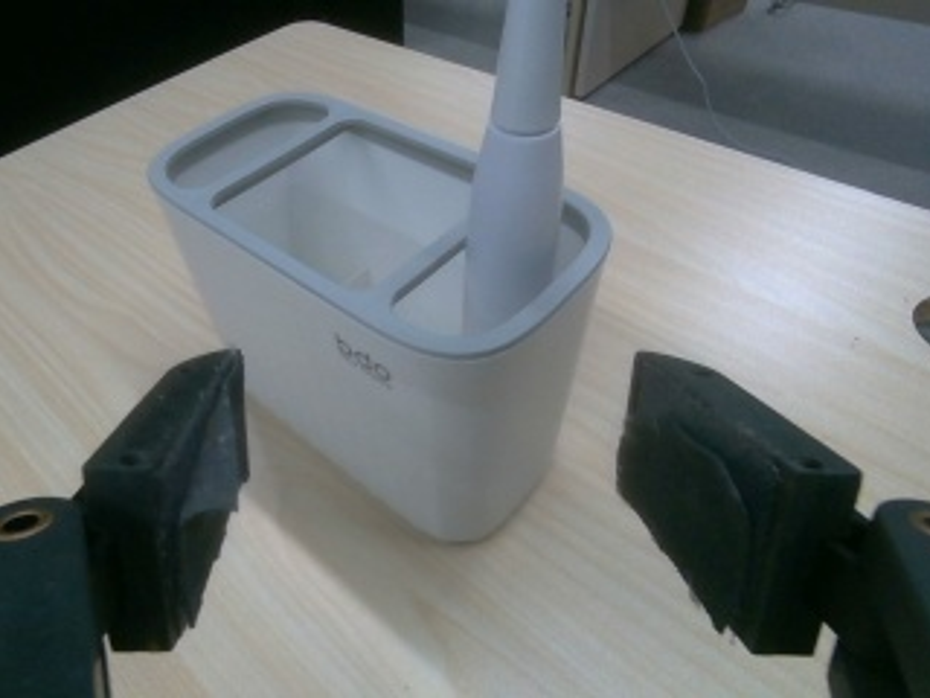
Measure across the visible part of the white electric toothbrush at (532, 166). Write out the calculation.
Physical size ~ 1.9 cm
Endpoints: (478, 163), (562, 169)
Apparent size = sqrt((562 - 478)**2 + (169 - 163)**2) = 84 px
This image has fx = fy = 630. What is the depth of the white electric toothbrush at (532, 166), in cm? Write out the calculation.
Depth = focal length * physical size / apparent size = 630 * 1.9 / 84 = 14.2 cm
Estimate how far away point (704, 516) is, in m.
0.08
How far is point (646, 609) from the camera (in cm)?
21.4
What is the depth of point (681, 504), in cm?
8.3
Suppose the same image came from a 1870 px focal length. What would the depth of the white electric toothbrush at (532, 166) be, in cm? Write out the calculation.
Depth = focal length * physical size / apparent size = 1870 * 1.9 / 84 = 42.3 cm
